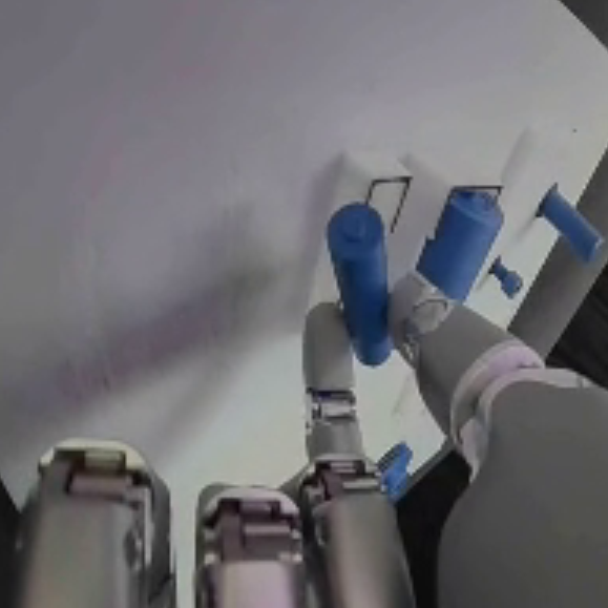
Estimate the true distance between the board at column 140, row 102 and the tall blue block at column 455, row 247. In inches, please. Round it. Format: JSON -> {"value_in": 4}
How far does the tall blue block at column 455, row 247 lie from the point of view of this shot in inches? Round it. Format: JSON -> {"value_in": 6}
How much distance lies between the surface at column 96, row 190 and the surface at column 455, row 225, point to point in inches? Round it. Format: JSON -> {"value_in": 5}
Report the point-to-point distance between the surface at column 253, row 111 and the surface at column 162, row 332. In inches, please. Round it. Format: JSON -> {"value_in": 2}
